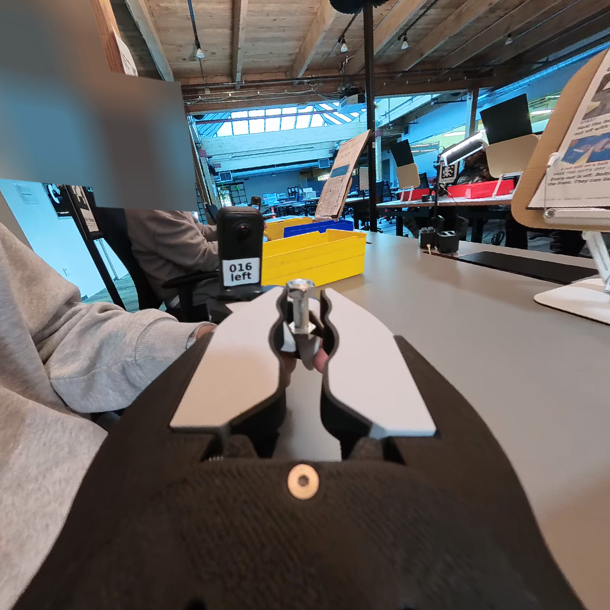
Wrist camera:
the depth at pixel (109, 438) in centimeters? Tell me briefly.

The camera sees pixel (109, 438) at a depth of 6cm.

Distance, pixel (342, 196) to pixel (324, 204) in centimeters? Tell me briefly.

Measured in 3D, the distance from pixel (342, 196) to pixel (324, 204) is 18cm.

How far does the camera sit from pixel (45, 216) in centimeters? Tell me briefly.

The camera is separated from pixel (45, 216) by 340cm.

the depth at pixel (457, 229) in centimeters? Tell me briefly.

By my estimate, pixel (457, 229) is 75cm from the camera.

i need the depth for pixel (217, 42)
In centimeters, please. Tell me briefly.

Measured from the camera, pixel (217, 42) is 405cm away.

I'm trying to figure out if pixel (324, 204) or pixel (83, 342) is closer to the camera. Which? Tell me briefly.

Depth-wise, of pixel (324, 204) and pixel (83, 342), the nearer is pixel (83, 342).

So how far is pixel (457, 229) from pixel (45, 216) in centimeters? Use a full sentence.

A straight line from pixel (457, 229) to pixel (45, 216) would be 480cm long.

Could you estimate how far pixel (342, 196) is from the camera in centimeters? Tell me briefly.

Looking through the camera, pixel (342, 196) is about 131cm away.

